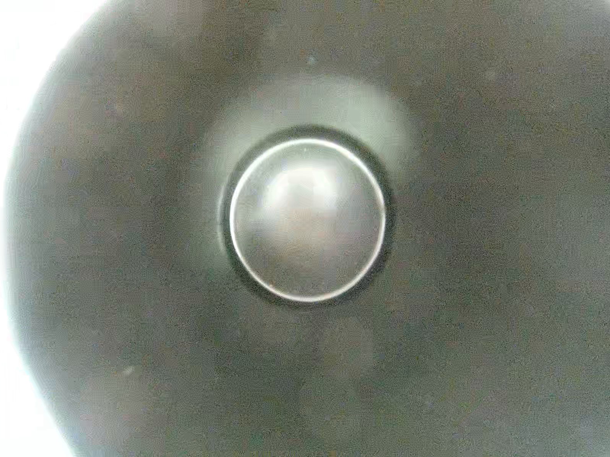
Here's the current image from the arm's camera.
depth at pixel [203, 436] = 6.1 centimetres.
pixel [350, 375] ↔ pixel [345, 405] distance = 0.8 centimetres.
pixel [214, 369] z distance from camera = 6.5 centimetres.
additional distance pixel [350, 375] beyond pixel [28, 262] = 2.4 centimetres.
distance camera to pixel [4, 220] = 4.5 centimetres.
